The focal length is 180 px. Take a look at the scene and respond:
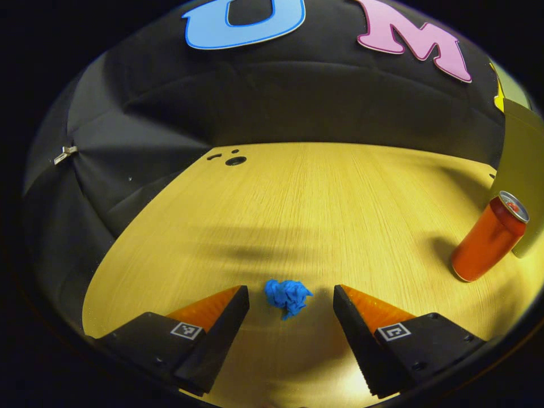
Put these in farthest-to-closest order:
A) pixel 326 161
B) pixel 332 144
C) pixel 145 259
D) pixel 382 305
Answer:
pixel 332 144 → pixel 326 161 → pixel 145 259 → pixel 382 305

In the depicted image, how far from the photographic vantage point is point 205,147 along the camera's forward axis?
1.699 ft

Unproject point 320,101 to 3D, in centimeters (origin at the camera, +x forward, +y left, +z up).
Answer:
(35.2, -10.7, 27.4)

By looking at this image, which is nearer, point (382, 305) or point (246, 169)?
point (382, 305)

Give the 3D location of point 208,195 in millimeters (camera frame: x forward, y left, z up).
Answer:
(310, 114, 18)

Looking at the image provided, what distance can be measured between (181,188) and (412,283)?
0.42m

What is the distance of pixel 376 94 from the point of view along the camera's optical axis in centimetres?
29.4

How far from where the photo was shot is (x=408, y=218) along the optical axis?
0.682 ft

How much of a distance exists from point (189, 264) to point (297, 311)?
0.14 metres

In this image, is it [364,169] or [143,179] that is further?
[143,179]

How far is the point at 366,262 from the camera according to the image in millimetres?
165

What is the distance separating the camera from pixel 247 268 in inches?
7.07

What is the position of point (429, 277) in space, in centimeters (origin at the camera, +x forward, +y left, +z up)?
(12.6, -17.0, -9.1)

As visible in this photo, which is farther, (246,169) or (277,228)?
(246,169)

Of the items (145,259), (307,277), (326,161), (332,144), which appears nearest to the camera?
(307,277)

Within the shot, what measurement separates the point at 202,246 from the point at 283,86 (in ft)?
1.31

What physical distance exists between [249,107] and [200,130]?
0.554 feet

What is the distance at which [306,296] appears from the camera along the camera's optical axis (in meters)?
0.14

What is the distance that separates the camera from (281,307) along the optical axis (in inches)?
5.36

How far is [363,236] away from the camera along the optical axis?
19.6 centimetres

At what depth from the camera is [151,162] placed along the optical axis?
18.57 inches

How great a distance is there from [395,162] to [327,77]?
27.9 centimetres

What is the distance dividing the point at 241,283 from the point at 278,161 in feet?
1.01
